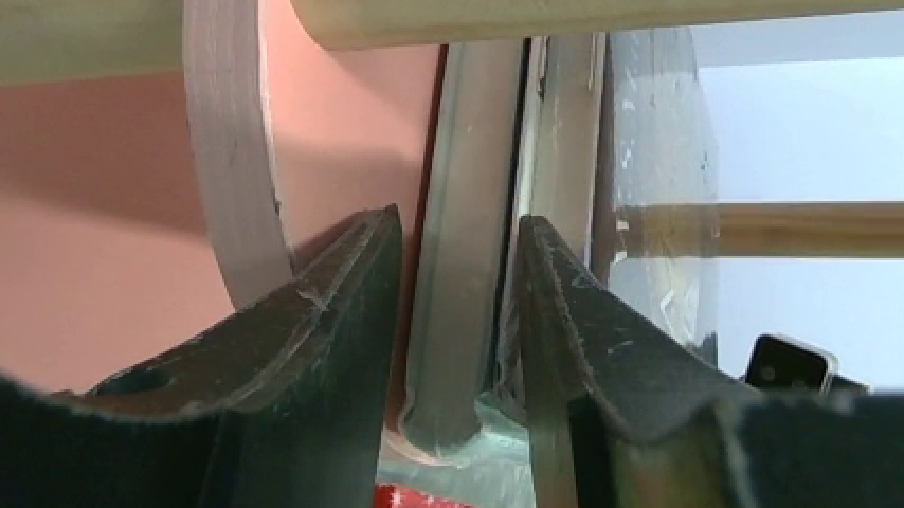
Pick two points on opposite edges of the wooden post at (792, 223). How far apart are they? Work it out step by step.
Real size ≈ 2.8 cm
Endpoints: (792, 204), (792, 257)
Size in pixels = 257 − 204 = 53 px
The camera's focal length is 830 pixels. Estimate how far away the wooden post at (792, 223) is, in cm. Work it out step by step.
Depth = focal length × real size ÷ size in pixels = 830 × 2.8 ÷ 53 = 43.8 cm
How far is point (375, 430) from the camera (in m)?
0.121
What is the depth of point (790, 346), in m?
0.454
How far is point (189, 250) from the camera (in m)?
0.345
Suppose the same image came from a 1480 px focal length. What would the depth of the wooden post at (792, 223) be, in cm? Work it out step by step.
Depth = focal length × real size ÷ size in pixels = 1480 × 2.8 ÷ 53 = 78.2 cm
